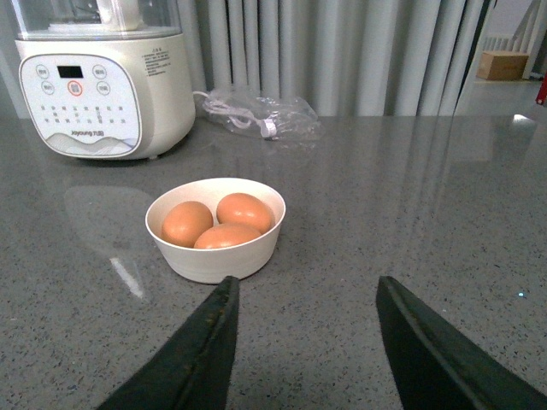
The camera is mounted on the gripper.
In the real world, how long is the egg @ (231, 234)? Use a full sentence.
The overall length of the egg @ (231, 234) works out to 0.049 m.
From this vantage point, how far off is the white kitchen appliance @ (105, 76)? Use a full sentence.
The picture puts the white kitchen appliance @ (105, 76) at a depth of 0.409 m.
camera to the egg @ (231, 234) distance pls
Use a full sentence.
In camera coordinates, the egg @ (231, 234) has a depth of 0.264 m.
